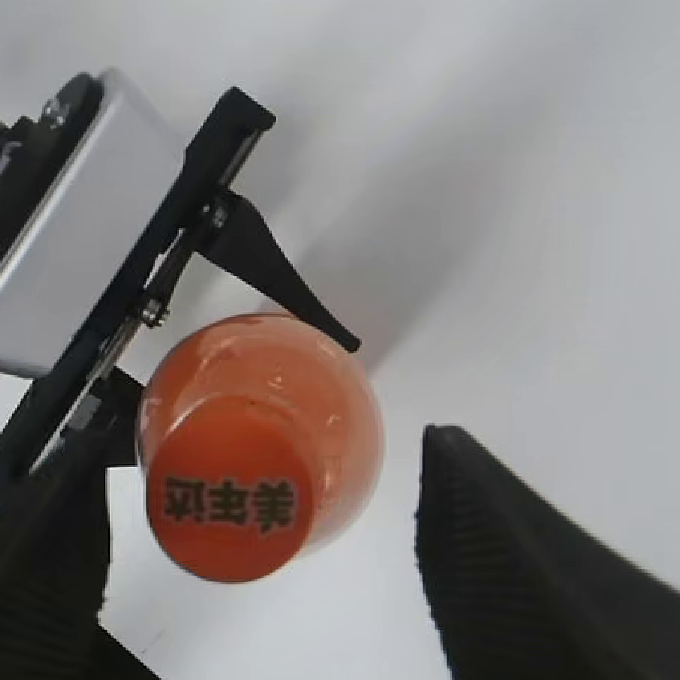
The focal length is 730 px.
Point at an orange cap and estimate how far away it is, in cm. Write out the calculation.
Position in the image: (230, 499)
Edges: (231, 398), (231, 581)
Apparent size = 581 - 398 = 183 px
Real size ≈ 3.0 cm
Distance from the camera = focal length × real size / apparent size = 730 × 3.0 / 183 = 12.0 cm
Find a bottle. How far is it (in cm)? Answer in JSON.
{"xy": [260, 421], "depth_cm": 12.1}
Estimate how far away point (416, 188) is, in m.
0.345
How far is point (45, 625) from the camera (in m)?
0.090
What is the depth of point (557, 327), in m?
0.343
